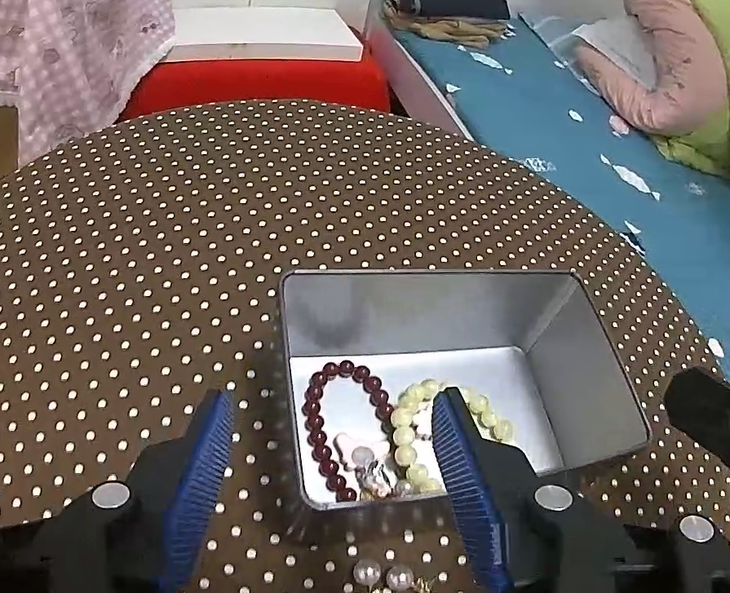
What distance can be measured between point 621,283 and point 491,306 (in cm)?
16.6

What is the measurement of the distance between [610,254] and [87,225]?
374 mm

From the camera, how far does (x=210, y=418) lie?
104 millimetres

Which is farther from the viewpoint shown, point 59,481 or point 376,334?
point 376,334

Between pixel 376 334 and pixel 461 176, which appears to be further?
pixel 461 176

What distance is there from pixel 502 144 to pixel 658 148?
591 millimetres

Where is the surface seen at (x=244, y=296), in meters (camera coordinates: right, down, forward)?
(-0.066, 0.000, 0.269)

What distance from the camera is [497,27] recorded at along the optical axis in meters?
1.315

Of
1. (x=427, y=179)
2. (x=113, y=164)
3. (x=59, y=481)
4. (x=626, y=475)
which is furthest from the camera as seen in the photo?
(x=427, y=179)

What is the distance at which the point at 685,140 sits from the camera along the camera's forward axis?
3.802ft

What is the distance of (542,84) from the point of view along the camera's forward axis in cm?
125.9

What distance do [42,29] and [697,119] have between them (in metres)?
1.483

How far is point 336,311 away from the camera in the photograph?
222 mm

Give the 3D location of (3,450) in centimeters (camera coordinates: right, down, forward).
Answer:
(-16.6, 7.4, 18.2)

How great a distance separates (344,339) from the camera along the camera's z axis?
242 millimetres

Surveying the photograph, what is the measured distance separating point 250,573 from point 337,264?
0.180 m

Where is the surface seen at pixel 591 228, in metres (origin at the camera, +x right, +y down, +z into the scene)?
(0.184, -0.053, 0.377)

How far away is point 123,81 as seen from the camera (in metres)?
0.970

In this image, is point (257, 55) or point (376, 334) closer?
point (376, 334)

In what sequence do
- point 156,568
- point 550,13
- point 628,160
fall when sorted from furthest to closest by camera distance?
1. point 550,13
2. point 628,160
3. point 156,568

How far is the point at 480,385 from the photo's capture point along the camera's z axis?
10.24 inches

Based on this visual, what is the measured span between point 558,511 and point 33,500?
0.688 ft

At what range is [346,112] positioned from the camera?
0.409m
